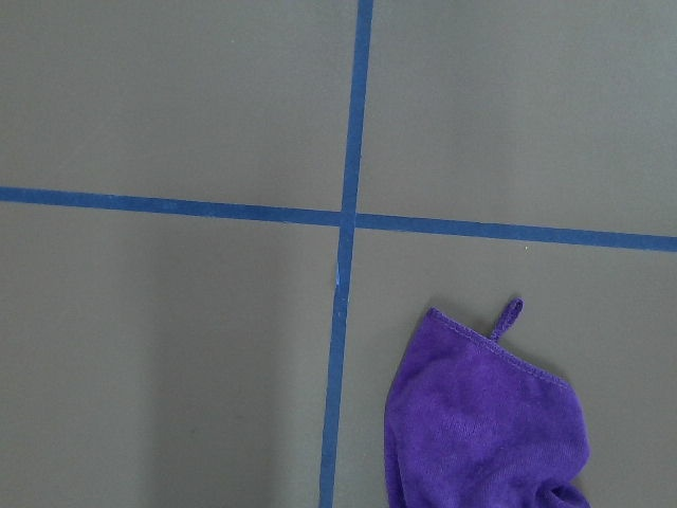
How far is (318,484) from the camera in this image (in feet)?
1.088

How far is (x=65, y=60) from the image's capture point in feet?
1.092

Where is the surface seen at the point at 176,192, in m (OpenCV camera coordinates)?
(-0.111, -0.041, 0.332)

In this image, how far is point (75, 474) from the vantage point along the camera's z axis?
333 mm

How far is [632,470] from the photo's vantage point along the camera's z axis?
33.0cm

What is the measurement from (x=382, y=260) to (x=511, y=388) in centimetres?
11.7

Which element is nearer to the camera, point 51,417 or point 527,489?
point 527,489

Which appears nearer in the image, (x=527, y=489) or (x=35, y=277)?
(x=527, y=489)

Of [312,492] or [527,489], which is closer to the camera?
[527,489]

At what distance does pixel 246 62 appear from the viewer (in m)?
0.331

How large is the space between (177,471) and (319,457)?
0.098m

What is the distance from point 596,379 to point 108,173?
1.178ft

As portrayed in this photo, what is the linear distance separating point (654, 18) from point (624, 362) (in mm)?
233

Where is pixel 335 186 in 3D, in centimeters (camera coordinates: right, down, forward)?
(-0.3, -4.4, 33.1)

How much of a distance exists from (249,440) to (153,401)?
7.0cm

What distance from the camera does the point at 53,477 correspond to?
13.11 inches

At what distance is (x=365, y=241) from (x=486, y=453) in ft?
0.499

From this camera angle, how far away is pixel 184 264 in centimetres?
33.2

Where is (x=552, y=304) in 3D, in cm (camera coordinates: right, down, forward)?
(14.4, 3.5, 33.0)

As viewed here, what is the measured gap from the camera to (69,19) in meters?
0.333

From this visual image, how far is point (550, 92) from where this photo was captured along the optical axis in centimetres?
32.9
